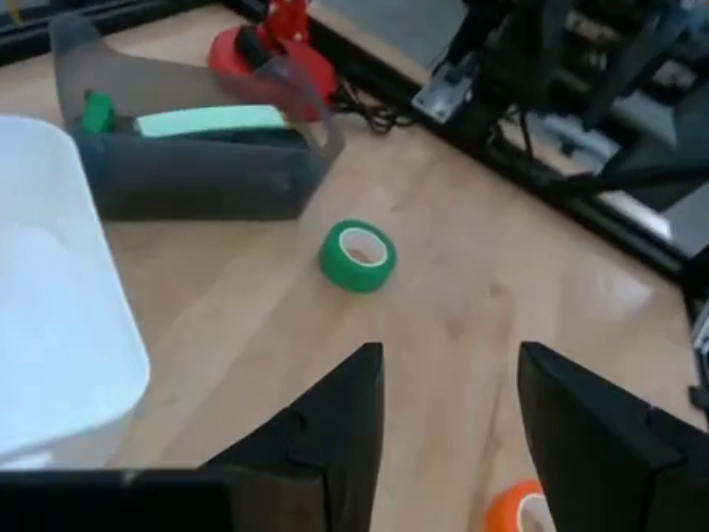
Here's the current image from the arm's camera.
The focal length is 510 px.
Calculate the distance from pixel column 461, row 232 to pixel column 458, row 182. [centimeters]
=> about 9.3 cm
distance from camera to pixel column 458, row 182? [centimeters]
=> about 60.3 cm
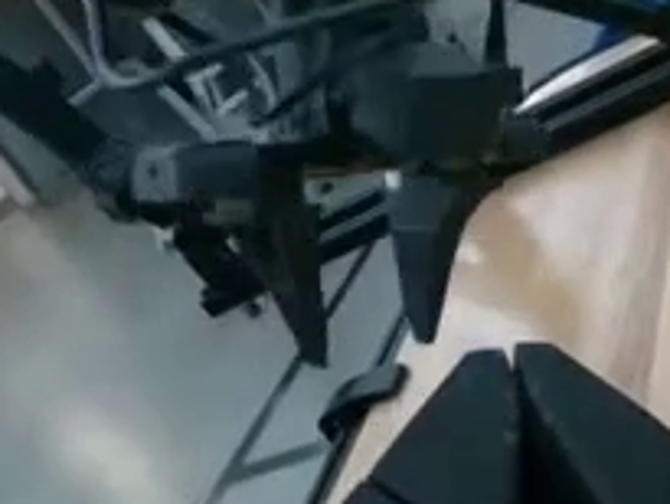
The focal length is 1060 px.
Calculate the distance from pixel column 638, row 322 to pixel column 609, row 103. [centimeters]
=> about 26.4 cm
distance from camera to pixel column 638, row 322? [centimeters]
=> about 51.0 cm
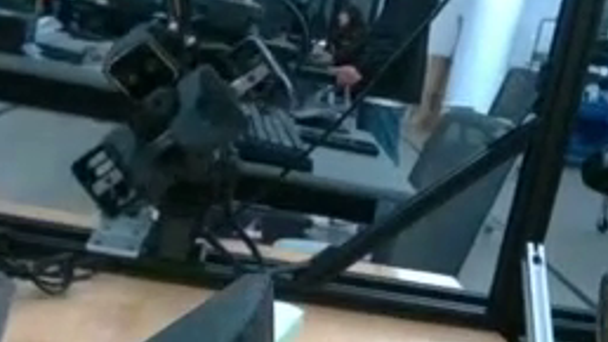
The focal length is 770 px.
Calculate the distance from pixel column 114, row 116 to pixel column 399, row 218. [centimeters]
=> about 49.9 cm
distance from camera to pixel column 114, row 116? [centimeters]
=> about 109.6 cm
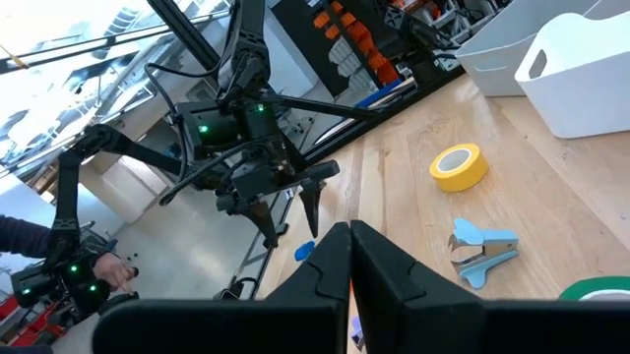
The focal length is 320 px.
Calculate the distance from pixel column 5, row 96 to pixel column 32, row 89. [centimeters]
=> about 26.6 cm
distance from camera to pixel column 32, row 89? [centimeters]
=> about 354.1 cm
